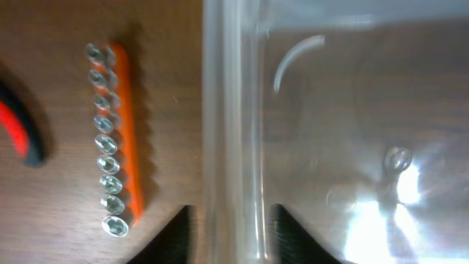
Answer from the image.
Compared with the right side of the image, does the left side show less or more of the curved black-and-red handle? Format: JSON
Answer:
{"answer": "more"}
Suppose two grippers wait at opposite side edges of the image. Which one, left or right, has the longer reach to the curved black-and-red handle? Format: JSON
Answer:
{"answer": "right"}
